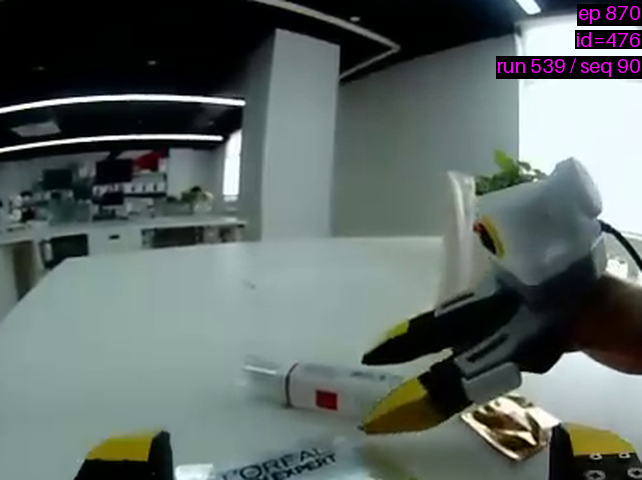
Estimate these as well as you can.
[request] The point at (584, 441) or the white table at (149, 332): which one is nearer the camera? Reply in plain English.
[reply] Pretty sure it's the point at (584, 441).
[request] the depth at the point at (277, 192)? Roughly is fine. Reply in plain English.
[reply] It's 2.9 metres away.
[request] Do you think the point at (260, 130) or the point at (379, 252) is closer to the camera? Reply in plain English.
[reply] The point at (379, 252) is nearer.
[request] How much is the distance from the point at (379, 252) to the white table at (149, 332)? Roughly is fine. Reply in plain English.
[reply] 0.8 metres or so.
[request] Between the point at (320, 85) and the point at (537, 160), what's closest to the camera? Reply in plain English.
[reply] The point at (537, 160) is nearer the lens.
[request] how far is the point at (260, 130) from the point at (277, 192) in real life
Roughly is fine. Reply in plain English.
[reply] Around 0.6 metres.
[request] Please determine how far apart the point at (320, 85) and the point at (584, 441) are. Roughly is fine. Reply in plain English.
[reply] I get 3.3 metres.
